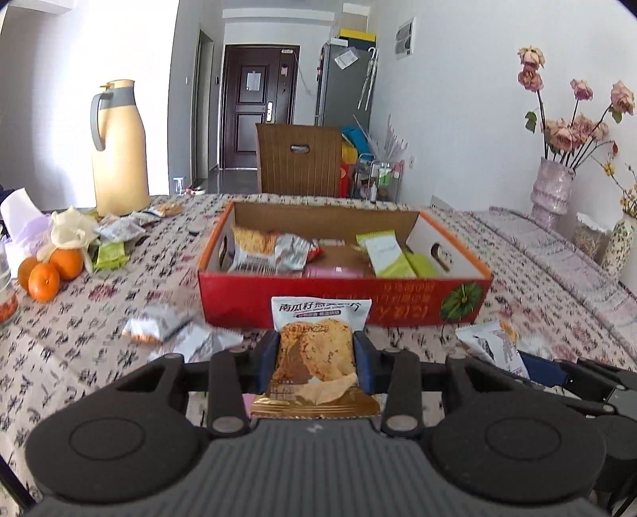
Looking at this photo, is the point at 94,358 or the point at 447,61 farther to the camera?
the point at 447,61

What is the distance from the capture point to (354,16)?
9.003ft

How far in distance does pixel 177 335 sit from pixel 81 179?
3262 mm

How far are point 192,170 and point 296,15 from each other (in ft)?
9.257

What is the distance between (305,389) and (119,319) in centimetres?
27.6

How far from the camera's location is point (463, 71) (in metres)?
1.210

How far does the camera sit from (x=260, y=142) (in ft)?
3.752

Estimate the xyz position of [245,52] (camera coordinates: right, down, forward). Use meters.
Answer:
(-1.123, -3.358, 3.736)

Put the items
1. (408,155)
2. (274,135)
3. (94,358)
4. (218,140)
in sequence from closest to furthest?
(94,358)
(274,135)
(408,155)
(218,140)

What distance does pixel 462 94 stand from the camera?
1.268 metres

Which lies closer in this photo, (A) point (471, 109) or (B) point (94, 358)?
(B) point (94, 358)

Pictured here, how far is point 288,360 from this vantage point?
127 mm

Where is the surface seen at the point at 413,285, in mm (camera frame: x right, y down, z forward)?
(99, 21, 294)

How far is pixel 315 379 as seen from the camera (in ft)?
0.401

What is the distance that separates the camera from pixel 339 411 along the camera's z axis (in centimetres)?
11.6

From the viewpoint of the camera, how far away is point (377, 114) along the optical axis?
105.23 inches

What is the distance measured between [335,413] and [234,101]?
5.005 m

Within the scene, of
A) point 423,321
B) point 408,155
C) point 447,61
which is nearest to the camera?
point 423,321

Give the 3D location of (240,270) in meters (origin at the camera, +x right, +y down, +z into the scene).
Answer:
(-0.084, 0.006, 0.322)

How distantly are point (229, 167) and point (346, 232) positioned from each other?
4.540 metres

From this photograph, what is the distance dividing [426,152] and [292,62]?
3.483 m

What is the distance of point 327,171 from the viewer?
1.287 meters

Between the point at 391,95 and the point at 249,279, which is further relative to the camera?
the point at 391,95
